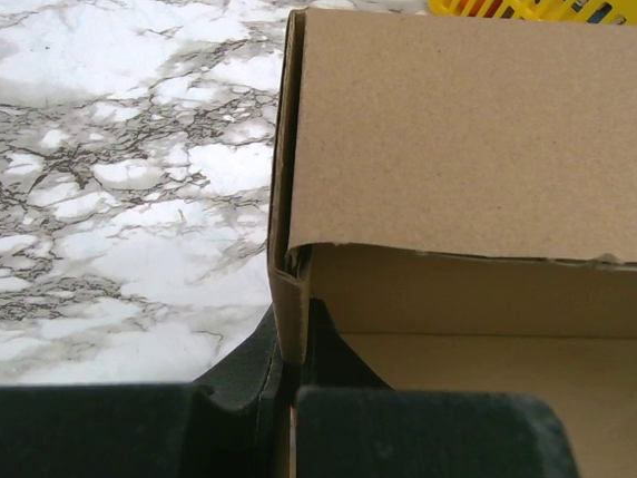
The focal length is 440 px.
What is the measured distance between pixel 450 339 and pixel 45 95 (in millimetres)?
290

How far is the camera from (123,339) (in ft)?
0.75

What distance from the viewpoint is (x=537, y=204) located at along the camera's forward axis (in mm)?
75

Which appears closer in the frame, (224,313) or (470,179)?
(470,179)

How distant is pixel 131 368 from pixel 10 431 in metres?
0.21

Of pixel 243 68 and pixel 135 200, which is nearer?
pixel 135 200

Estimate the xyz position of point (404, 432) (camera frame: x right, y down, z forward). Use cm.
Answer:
(0.6, 1.4, 3.0)

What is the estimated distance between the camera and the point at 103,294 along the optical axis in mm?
236

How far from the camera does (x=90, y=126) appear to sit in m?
0.28

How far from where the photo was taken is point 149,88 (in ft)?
1.00

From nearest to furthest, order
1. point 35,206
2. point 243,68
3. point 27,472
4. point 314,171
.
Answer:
point 27,472 → point 314,171 → point 35,206 → point 243,68

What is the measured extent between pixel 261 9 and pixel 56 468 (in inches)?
16.17

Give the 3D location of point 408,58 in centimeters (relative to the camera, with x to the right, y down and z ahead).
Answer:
(1.8, -3.6, 8.7)

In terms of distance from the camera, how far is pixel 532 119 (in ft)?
0.27

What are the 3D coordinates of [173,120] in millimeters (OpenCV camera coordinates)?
(-99, -80, 300)

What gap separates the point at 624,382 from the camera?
0.803 feet

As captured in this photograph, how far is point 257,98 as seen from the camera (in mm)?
334

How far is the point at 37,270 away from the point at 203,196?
102 millimetres

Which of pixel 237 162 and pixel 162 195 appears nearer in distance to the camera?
pixel 162 195

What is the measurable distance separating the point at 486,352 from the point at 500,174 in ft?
0.62

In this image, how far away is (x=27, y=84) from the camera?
0.28 metres

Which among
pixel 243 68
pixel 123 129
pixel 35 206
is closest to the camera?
pixel 35 206
